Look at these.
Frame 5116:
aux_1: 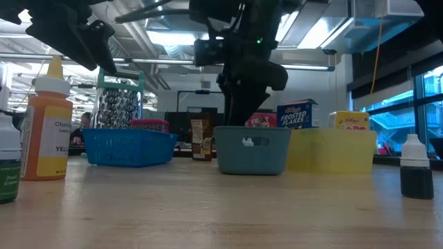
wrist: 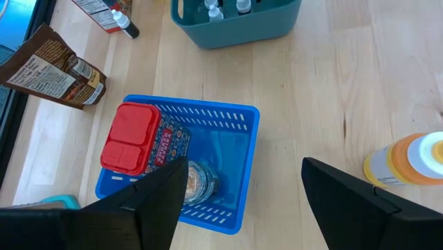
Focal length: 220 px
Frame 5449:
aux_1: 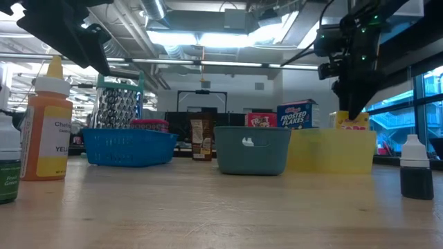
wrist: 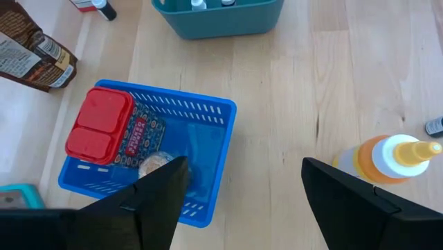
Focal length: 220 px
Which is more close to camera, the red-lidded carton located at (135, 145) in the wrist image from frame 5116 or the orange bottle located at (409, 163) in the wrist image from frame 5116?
The orange bottle
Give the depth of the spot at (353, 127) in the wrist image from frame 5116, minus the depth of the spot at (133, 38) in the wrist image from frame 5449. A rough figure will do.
-8 cm
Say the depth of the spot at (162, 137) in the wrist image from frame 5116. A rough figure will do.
About 22 cm
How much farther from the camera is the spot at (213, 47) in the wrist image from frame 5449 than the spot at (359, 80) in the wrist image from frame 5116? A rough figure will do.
5 cm
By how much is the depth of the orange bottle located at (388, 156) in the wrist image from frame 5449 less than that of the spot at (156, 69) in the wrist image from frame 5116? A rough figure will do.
18 cm
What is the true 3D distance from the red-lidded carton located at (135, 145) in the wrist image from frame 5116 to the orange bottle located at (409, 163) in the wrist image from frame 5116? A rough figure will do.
About 21 cm
